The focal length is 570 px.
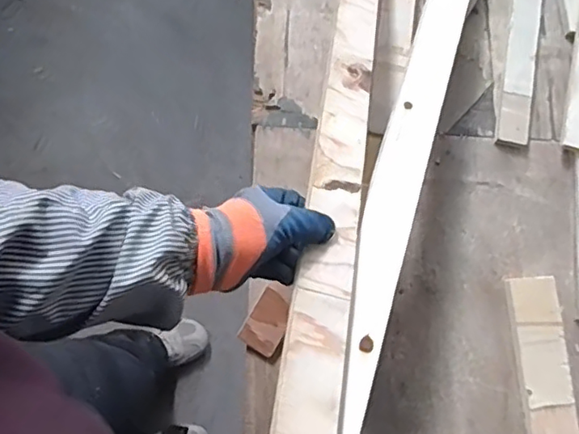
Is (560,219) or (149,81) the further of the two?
(149,81)

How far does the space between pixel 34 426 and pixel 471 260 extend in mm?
616

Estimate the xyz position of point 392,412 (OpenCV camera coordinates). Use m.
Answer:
(0.121, 0.230, 0.707)

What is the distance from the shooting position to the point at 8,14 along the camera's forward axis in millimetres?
1363

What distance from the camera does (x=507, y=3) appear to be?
2.638ft

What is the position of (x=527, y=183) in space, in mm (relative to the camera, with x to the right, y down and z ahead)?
(313, -45, 774)

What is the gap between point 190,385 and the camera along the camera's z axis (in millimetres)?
1296

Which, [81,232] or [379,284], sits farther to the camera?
[379,284]

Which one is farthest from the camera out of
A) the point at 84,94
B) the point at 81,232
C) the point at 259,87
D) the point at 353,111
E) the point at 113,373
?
the point at 84,94

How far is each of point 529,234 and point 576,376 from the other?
0.177 m

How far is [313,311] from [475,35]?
0.519 meters

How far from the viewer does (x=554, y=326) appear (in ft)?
2.366

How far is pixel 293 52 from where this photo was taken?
0.761m

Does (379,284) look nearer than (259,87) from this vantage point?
Yes

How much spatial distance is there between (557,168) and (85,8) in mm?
1155

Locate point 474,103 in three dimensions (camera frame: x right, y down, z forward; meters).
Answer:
(0.250, -0.156, 0.783)

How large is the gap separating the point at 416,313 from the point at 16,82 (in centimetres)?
111.8

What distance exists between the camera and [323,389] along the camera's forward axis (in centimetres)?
46.0

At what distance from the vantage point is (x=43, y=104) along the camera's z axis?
135.0cm

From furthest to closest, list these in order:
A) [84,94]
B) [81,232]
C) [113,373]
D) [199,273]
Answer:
[84,94] → [113,373] → [199,273] → [81,232]

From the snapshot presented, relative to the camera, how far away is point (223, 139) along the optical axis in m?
1.325

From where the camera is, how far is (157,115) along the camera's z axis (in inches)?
53.41

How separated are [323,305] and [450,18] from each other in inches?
15.94
